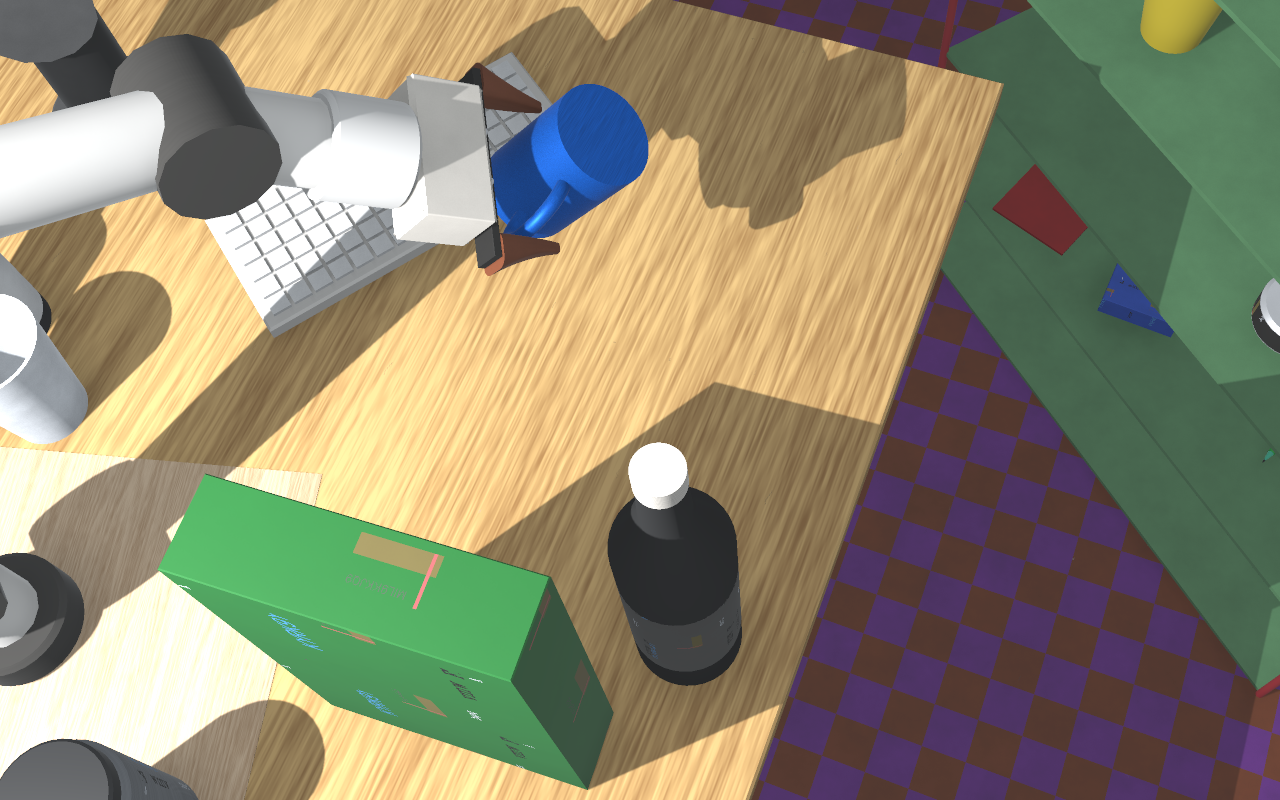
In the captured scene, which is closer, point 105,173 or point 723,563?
point 105,173

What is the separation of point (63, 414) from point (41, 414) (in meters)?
0.02

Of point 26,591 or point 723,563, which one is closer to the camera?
point 723,563

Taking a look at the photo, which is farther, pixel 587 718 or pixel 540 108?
pixel 540 108

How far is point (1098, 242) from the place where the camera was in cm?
160.5

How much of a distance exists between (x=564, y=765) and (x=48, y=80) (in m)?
0.70

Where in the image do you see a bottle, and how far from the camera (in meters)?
(676, 571), 0.745 meters

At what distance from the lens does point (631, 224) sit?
43.36 inches

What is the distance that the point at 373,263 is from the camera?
1089mm

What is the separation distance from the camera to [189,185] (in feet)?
2.42

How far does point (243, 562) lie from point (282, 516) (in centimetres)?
3.0

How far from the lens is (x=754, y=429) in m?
1.01

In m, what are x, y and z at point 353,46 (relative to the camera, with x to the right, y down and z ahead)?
(-0.259, -0.319, 1.209)

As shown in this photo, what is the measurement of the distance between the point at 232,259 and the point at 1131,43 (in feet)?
2.79

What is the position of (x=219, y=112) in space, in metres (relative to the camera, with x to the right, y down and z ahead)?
(-0.227, -0.155, 0.723)

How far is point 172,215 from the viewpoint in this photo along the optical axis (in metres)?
1.14

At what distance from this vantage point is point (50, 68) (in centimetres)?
106.6

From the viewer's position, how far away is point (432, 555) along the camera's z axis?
2.184 feet
